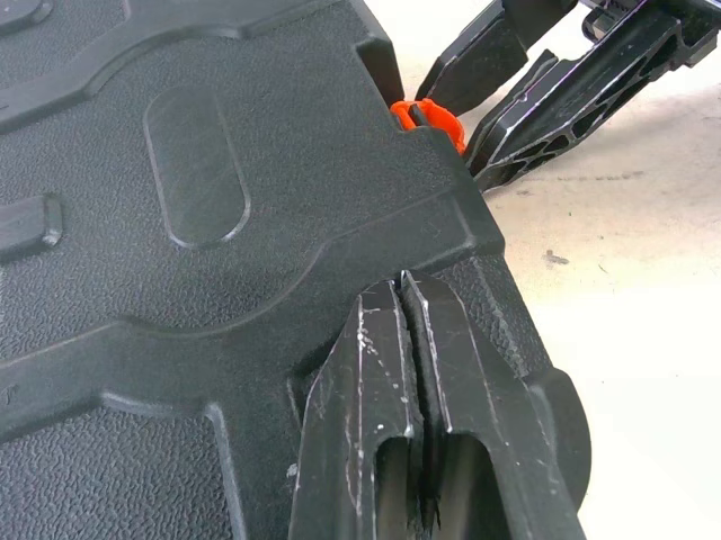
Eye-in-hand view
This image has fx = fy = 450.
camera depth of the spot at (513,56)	15.2 centimeters
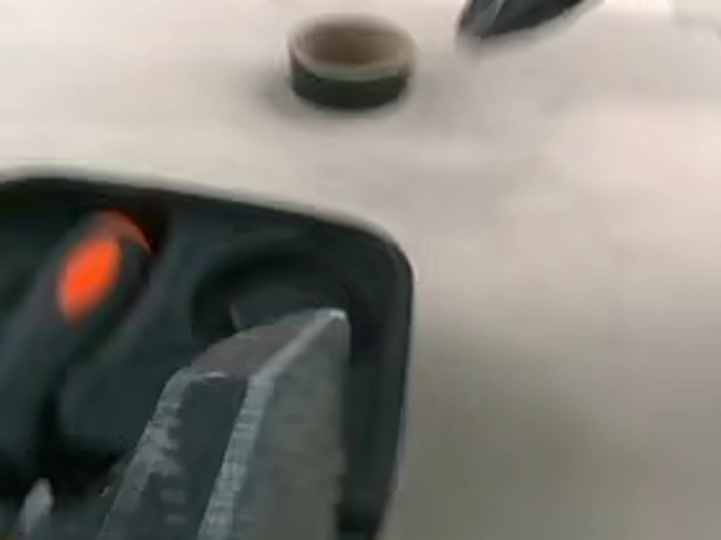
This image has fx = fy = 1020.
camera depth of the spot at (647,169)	35.7 centimeters
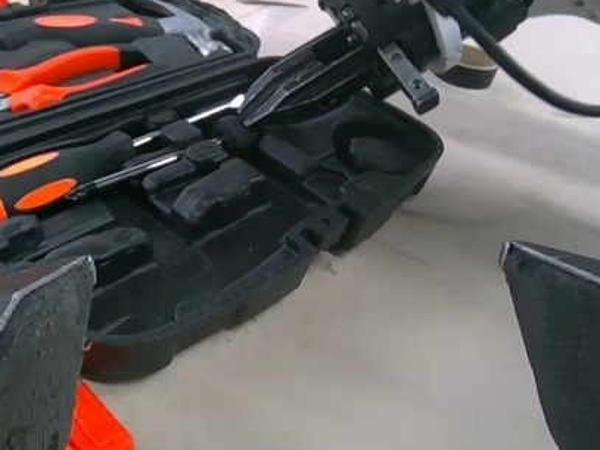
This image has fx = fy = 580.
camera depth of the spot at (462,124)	37.2 centimeters
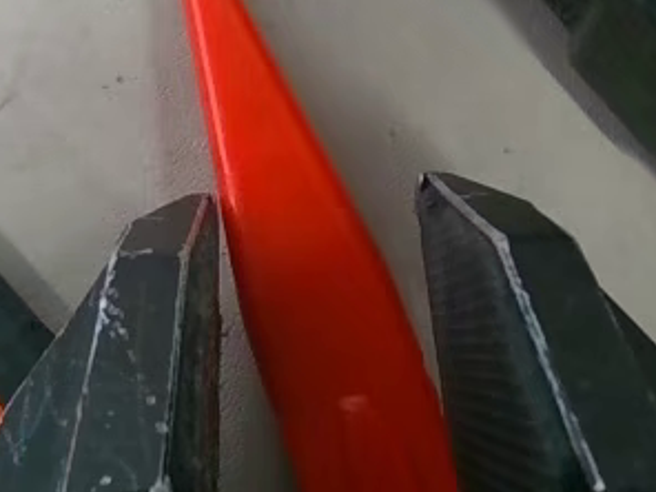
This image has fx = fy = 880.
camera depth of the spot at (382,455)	8.8 centimeters
